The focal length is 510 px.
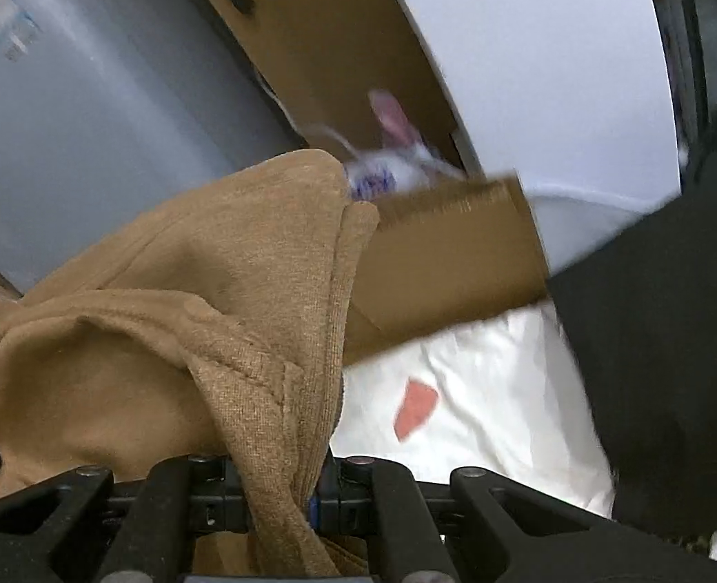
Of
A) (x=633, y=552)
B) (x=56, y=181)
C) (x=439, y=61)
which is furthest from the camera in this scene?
(x=56, y=181)

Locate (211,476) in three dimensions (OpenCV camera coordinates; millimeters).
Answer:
(-29, 38, 97)

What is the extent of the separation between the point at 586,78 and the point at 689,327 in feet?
0.816

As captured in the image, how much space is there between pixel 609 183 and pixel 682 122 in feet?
1.005

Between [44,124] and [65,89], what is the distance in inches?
2.70

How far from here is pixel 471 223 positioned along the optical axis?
1.732 feet

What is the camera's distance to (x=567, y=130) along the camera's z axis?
472 millimetres

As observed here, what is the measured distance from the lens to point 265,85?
774mm

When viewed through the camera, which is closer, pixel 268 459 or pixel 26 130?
pixel 268 459

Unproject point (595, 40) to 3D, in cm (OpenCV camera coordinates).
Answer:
(22.8, -23.4, 40.2)

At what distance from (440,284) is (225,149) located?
0.322m

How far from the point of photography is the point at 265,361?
10.8cm

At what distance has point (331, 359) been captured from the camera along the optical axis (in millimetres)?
117

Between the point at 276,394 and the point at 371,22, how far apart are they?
0.722 meters

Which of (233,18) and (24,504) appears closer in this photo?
(24,504)

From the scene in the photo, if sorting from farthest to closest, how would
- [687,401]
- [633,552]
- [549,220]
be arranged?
[549,220], [687,401], [633,552]

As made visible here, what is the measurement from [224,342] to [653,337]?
1.411ft

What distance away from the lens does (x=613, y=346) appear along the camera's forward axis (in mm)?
427

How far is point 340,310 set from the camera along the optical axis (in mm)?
122

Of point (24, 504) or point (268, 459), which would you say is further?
point (268, 459)

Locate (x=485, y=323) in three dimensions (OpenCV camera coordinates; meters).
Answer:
(0.158, 0.038, 0.620)

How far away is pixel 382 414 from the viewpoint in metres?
0.621

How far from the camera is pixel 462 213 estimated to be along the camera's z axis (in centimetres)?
52.1
